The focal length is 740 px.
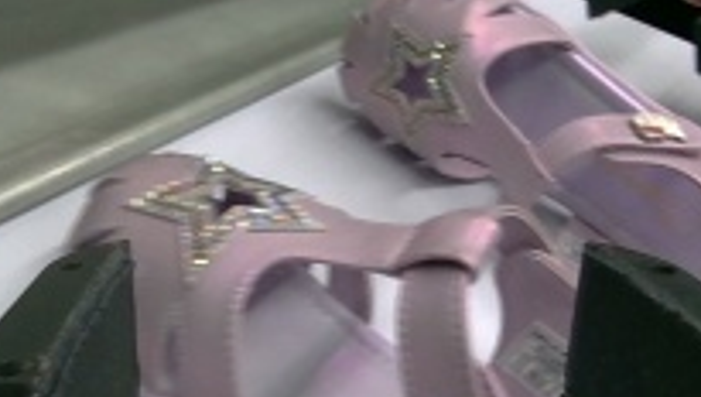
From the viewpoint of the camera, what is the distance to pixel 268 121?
306 millimetres

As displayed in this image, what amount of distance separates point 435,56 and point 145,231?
0.137 m

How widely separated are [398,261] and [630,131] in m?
0.117

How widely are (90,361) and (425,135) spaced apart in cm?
21.9

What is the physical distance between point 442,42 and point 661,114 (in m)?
0.077

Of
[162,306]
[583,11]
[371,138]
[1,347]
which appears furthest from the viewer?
[583,11]

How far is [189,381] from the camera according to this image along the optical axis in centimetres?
16.6

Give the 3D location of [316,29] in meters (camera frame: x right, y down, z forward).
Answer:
(-0.018, -0.086, 0.385)

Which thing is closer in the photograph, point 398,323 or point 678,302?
point 678,302

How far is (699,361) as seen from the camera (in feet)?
0.259

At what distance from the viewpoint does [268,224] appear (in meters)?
0.176

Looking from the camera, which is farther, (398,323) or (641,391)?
(398,323)

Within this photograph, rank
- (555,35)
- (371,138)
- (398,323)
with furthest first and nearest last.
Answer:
(371,138) → (555,35) → (398,323)

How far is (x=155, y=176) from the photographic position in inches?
7.64

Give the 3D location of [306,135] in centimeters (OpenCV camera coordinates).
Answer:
(-1.9, -2.6, 30.6)

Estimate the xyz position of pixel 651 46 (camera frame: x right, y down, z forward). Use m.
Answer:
(0.191, -0.096, 0.496)

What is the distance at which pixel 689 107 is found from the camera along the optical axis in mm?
432

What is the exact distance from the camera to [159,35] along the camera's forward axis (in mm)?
337

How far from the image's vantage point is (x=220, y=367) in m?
0.163

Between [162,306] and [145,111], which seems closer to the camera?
[162,306]

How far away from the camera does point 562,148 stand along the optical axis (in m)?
0.239

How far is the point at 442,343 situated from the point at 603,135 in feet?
0.398

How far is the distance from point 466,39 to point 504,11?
0.023 meters
